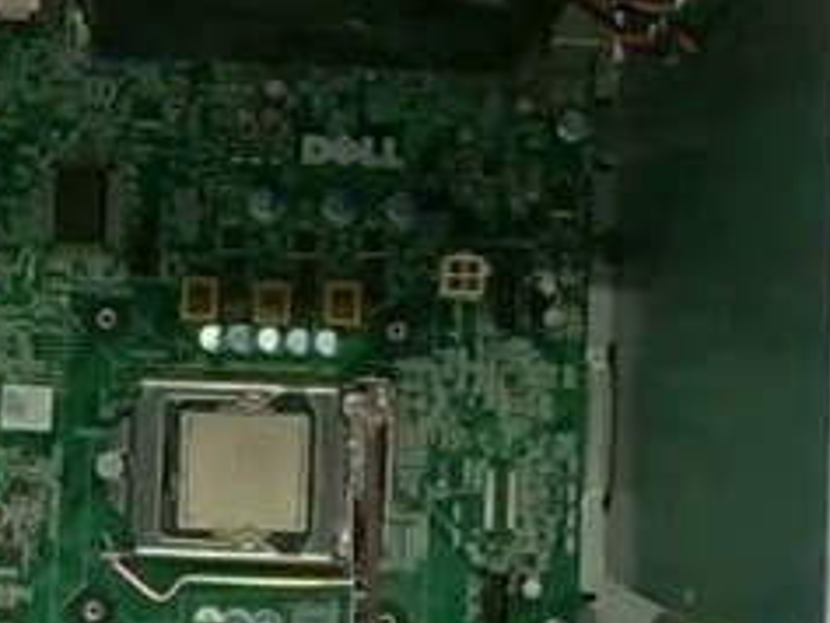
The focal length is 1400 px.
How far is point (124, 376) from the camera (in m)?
0.36
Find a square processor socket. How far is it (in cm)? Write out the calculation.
Position in the image: (236, 463)
Edges: (236, 556), (242, 385)
Size in pixels = √((242 − 236)² + (556 − 385)²) = 171 px
Actual size ≈ 4.3 cm
Distance from the camera = focal length × actual size / size in pixels = 1400 × 4.3 / 171 = 35.2 cm
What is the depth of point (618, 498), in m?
0.36
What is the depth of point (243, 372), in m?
0.36
